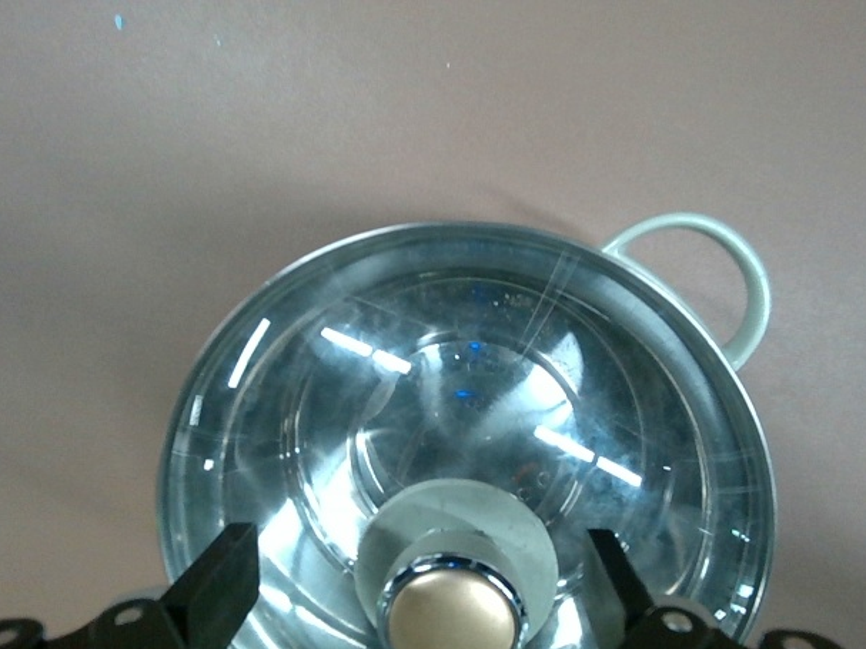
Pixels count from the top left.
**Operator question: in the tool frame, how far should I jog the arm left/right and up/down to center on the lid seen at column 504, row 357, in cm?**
right by 3 centimeters, up by 5 centimeters

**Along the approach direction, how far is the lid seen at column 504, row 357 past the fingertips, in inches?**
about 5 inches

